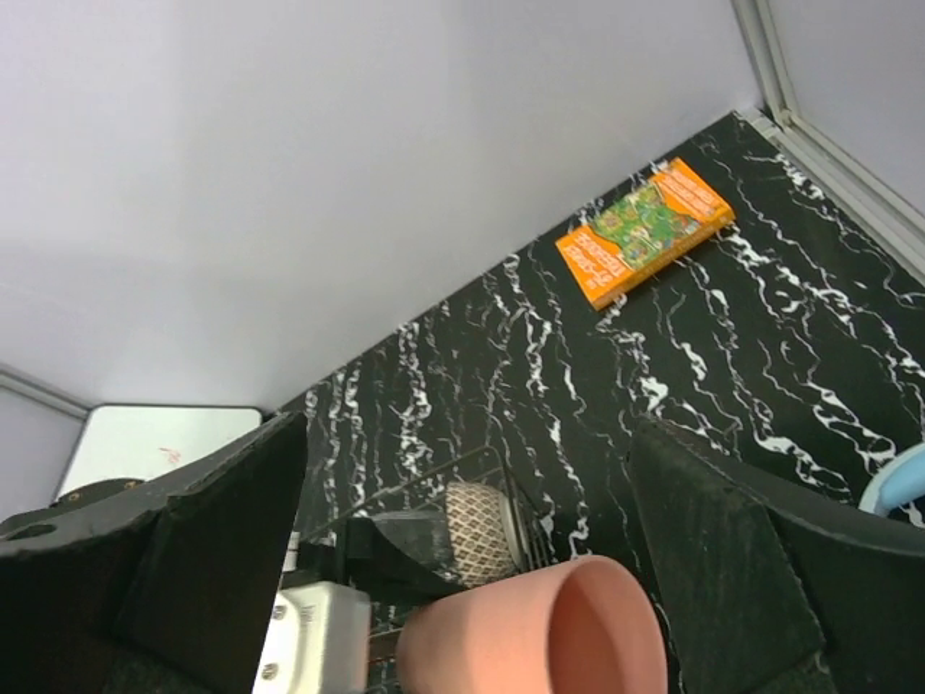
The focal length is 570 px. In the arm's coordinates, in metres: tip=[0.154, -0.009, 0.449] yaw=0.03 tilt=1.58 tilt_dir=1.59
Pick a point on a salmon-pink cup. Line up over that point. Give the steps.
Salmon-pink cup: at (570, 628)
Going straight down, the gripper lands at: (825, 683)
Gap right in the image ≈ -0.074 m
Gap up in the image ≈ 0.000 m
Image right, in the arm's axes = (cos(yaw), sin(yaw)) = (cos(0.03), sin(0.03)) = (1.000, 0.030)
Image up, in the arm's axes = (-sin(yaw), cos(yaw)) = (-0.030, 1.000)
Move = gap right × image right + gap up × image up = -0.074 × (1.000, 0.030) + 0.000 × (-0.030, 1.000) = (-0.074, -0.002) m
New position = tip + move = (0.154, -0.009) + (-0.074, -0.002) = (0.080, -0.011) m
Distance to move = √((-0.074)² + (-0.002)²) = 0.074 m
Lined up already (within 0.02 m)? 0.074 ≥ 0.02, so no
